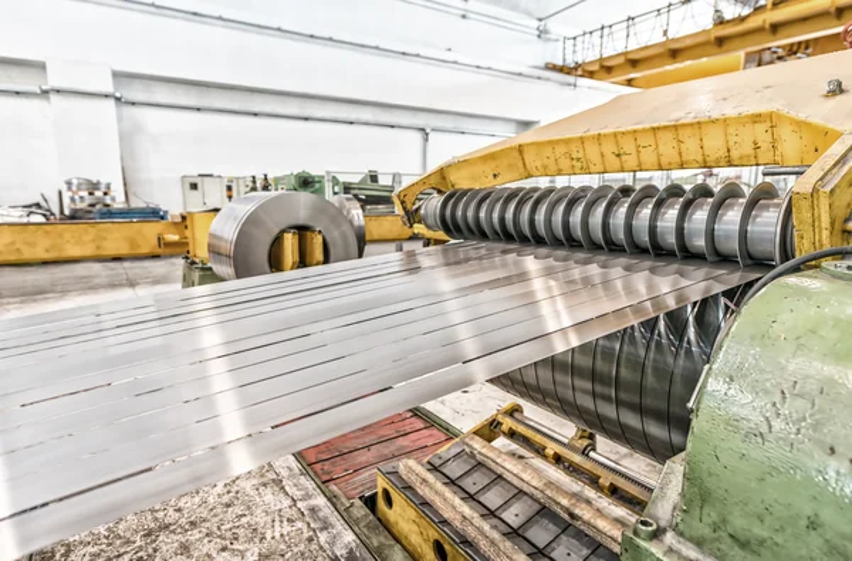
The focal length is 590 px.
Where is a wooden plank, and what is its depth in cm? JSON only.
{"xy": [554, 494], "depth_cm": 239.1}
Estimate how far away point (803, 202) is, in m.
2.070
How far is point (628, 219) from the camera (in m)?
2.834
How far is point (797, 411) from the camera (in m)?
1.561
